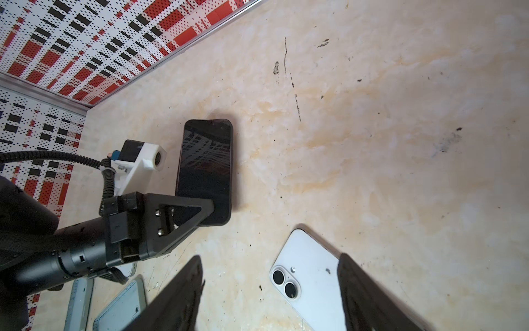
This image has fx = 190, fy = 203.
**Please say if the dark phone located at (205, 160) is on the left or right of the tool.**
Left, that's it.

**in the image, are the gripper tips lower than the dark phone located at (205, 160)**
Yes.

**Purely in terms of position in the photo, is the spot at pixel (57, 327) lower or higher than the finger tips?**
In the photo, the spot at pixel (57, 327) appears lower than the finger tips.

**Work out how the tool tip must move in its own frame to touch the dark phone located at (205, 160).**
Move 9.0 cm to the left, 3.7 cm down and 18.9 cm forward.

